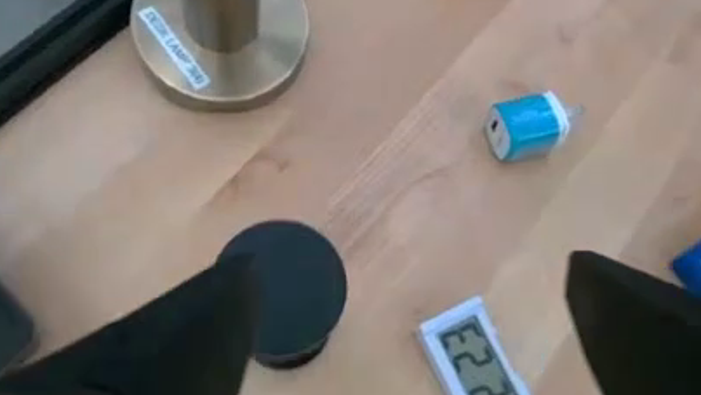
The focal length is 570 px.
**Question:** Looking at this photo, what's the depth of point (430,305)?
A: 11 inches
B: 2 inches
C: 5 inches
**Answer:** A

**Question:** Compute the norm of the vector from point (430,305) to the black cylinder at pixel (282,294).
A: 15 inches
B: 3 inches
C: 5 inches
D: 8 inches
**Answer:** C

**Question:** Estimate the distance that separates point (663,268) and point (49,84).
A: 6 inches
B: 14 inches
**Answer:** B

